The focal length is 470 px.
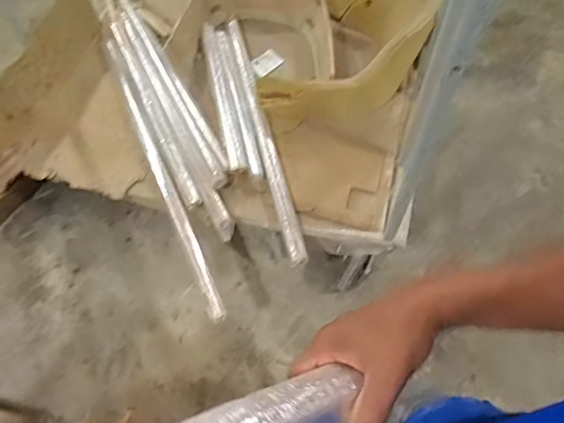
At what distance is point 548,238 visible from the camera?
1.583 metres

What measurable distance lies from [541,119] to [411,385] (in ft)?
3.656

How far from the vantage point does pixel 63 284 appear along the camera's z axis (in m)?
1.584

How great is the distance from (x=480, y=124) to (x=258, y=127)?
0.925 metres

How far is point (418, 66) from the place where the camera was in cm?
157.7

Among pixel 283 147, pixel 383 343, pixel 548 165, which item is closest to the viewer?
pixel 383 343

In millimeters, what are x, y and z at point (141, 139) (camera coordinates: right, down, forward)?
(-434, -224, 1466)

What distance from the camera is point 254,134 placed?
4.699 feet

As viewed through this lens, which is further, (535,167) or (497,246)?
(535,167)

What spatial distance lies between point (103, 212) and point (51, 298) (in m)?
0.347

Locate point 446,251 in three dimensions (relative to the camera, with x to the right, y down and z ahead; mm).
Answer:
(541, 132, 1557)

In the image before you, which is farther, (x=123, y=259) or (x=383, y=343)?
(x=123, y=259)

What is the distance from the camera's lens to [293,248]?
128.5cm

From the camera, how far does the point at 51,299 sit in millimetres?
1552

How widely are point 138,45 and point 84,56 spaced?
183mm

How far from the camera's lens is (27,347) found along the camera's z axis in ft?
5.056

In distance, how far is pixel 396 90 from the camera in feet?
5.174

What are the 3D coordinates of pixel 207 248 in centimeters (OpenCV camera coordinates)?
(-24.3, 12.0, 154.2)

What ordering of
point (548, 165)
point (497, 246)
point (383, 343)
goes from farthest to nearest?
point (548, 165)
point (497, 246)
point (383, 343)

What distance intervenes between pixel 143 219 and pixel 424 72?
43.33 inches

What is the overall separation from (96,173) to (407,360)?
1.266 metres

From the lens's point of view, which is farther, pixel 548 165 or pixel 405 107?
pixel 548 165

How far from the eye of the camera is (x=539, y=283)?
383mm
